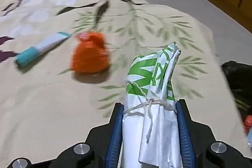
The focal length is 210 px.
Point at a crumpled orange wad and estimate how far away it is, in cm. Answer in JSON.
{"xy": [89, 55], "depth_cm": 21.2}
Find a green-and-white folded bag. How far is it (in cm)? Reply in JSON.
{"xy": [152, 111], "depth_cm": 9.9}
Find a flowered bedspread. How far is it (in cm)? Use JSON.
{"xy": [10, 101], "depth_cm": 18.7}
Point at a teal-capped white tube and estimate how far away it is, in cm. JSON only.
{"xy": [41, 50], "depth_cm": 23.9}
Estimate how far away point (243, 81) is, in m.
0.423
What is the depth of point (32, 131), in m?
0.167
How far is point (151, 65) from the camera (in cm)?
11.9
